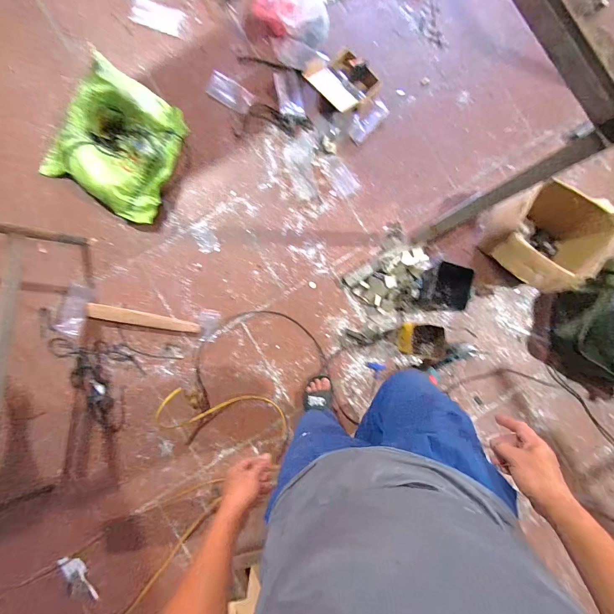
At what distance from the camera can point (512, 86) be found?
1358 millimetres

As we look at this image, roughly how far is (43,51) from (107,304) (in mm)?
1002

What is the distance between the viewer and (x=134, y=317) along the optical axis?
123.2cm

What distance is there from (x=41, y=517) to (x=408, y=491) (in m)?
1.438

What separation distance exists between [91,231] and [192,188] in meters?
0.398

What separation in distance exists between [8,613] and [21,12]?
2.190 meters

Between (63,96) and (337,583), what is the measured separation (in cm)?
177.3

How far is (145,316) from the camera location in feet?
4.048

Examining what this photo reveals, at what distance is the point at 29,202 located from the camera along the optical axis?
1.312 meters

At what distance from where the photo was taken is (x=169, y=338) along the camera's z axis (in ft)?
4.060

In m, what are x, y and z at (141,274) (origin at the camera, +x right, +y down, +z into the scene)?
(-0.625, -0.122, 1.257)

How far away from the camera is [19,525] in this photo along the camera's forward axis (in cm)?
114.6

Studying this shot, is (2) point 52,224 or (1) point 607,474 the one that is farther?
(1) point 607,474

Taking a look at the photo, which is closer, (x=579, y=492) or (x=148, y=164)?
(x=148, y=164)

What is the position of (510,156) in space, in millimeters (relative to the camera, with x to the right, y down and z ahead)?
(886, -653, 1448)

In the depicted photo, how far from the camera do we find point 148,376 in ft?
4.017

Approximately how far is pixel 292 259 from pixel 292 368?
41.6 centimetres

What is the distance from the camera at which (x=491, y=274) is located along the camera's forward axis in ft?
4.315

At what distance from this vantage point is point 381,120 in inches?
51.76

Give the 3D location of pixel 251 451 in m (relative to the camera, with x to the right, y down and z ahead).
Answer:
(-0.207, 0.535, 1.235)
